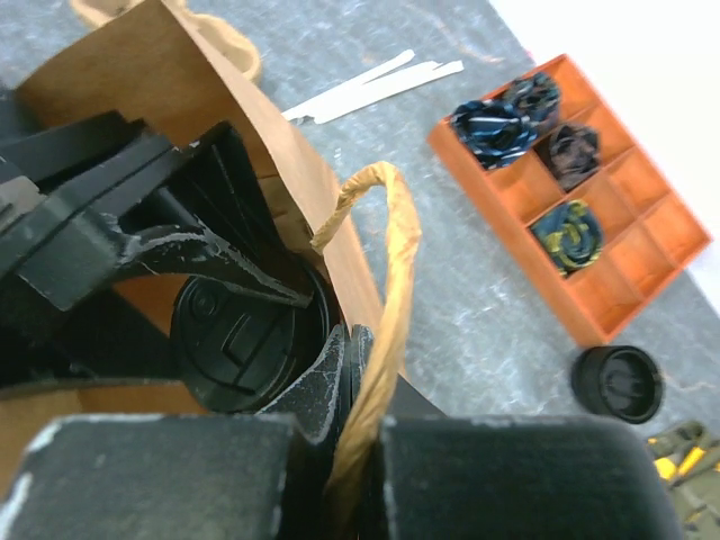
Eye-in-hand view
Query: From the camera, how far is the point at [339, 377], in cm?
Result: about 9.6 cm
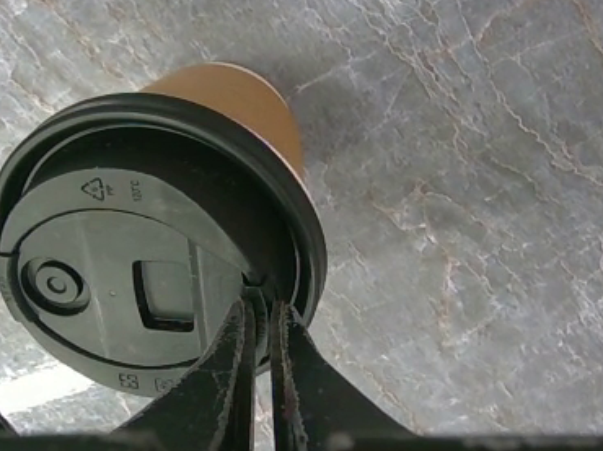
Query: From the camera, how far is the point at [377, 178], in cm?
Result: about 26.3 cm
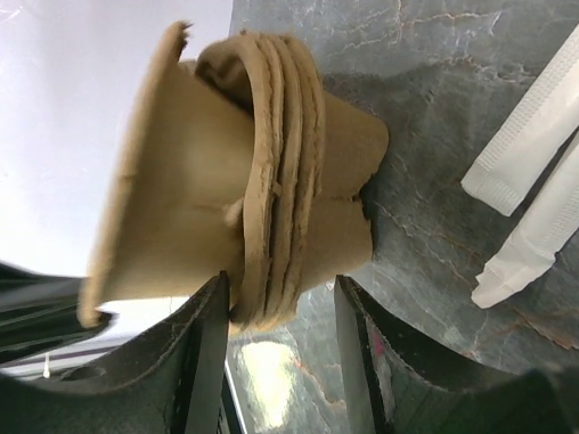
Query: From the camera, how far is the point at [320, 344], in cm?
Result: about 23.0 cm
